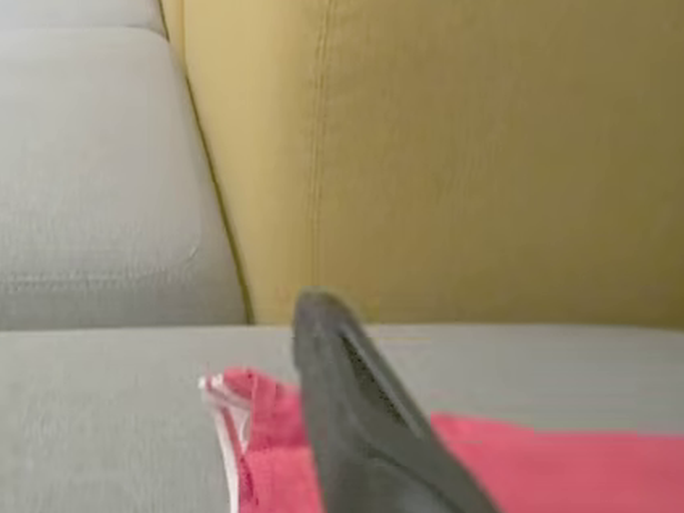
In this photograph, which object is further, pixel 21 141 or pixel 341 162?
pixel 21 141

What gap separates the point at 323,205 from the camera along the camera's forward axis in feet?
1.797

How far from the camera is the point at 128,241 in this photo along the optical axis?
614 millimetres

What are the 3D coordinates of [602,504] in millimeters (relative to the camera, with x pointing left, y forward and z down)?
(-79, 279, 78)

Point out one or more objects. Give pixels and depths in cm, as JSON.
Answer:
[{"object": "rounded yellow cushion", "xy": [476, 34], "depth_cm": 50.1}]

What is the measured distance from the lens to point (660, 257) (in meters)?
0.600

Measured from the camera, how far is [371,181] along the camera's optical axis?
53.3 centimetres

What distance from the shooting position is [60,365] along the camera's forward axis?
15.03 inches

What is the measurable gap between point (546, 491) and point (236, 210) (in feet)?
1.612

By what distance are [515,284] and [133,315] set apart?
265mm

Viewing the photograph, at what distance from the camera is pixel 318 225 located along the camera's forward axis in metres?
0.553

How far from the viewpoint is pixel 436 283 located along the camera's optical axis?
1.858ft

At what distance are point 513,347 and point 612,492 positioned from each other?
7.10 inches

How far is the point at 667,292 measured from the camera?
0.615m

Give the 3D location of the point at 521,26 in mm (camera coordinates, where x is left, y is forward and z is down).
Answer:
(-100, 504, -133)

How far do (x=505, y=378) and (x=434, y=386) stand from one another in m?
0.039
